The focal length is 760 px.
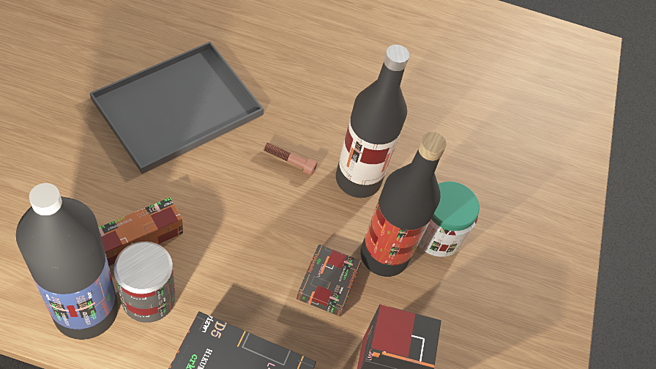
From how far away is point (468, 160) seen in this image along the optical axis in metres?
1.273

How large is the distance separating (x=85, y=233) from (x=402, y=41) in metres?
0.753

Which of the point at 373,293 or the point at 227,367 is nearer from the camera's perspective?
the point at 227,367

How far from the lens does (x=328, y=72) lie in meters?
1.332

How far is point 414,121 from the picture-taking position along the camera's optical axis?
4.268 ft

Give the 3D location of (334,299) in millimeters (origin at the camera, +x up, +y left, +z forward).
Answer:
(-164, -10, 1081)

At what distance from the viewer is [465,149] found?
1284 millimetres

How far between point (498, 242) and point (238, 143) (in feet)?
1.456

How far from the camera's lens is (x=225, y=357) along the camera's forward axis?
38.30 inches

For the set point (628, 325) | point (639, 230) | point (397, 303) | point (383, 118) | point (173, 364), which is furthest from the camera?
point (639, 230)

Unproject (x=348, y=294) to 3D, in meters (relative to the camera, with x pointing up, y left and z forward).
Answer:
(-0.157, -0.029, 1.088)

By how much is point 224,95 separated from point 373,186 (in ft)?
0.986

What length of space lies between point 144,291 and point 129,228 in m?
0.141

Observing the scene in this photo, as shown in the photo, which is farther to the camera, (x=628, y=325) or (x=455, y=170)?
(x=628, y=325)

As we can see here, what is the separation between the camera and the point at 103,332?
104.0cm

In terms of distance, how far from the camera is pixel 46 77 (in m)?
1.248

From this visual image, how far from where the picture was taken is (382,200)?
1.009m
